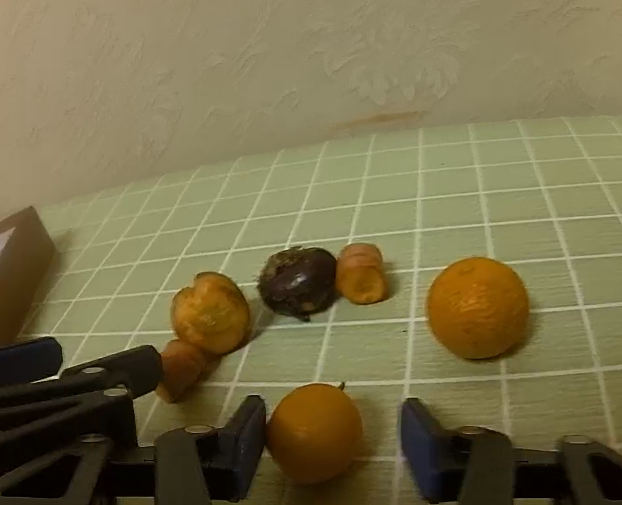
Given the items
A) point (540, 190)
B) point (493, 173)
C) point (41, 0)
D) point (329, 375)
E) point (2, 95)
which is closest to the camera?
point (329, 375)

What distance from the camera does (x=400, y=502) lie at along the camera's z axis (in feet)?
0.46

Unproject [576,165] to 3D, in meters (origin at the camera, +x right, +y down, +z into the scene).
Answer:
(0.166, -0.058, 0.273)

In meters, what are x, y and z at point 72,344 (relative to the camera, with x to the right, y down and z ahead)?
(-0.143, 0.052, 0.264)

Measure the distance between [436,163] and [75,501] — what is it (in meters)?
0.30

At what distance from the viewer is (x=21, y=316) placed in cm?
30.3

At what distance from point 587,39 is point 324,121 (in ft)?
0.76

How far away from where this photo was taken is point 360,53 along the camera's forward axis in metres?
0.37

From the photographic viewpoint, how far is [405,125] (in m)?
0.39

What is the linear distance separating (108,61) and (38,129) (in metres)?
0.13

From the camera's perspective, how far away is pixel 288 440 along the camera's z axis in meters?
0.14

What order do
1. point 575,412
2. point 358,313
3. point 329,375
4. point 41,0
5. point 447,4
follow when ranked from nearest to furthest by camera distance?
point 575,412 → point 329,375 → point 358,313 → point 447,4 → point 41,0

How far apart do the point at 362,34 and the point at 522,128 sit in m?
0.14

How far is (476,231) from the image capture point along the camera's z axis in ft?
0.81

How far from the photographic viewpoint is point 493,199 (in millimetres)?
266

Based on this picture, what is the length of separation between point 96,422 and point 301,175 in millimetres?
263

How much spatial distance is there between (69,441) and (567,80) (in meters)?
0.40

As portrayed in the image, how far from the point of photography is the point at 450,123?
1.257ft

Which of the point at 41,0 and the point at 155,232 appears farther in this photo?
the point at 41,0

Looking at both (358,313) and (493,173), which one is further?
(493,173)

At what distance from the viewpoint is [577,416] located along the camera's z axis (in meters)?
0.14

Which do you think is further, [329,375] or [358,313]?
[358,313]

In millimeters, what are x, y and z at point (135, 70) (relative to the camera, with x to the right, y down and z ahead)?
(-162, -169, 410)
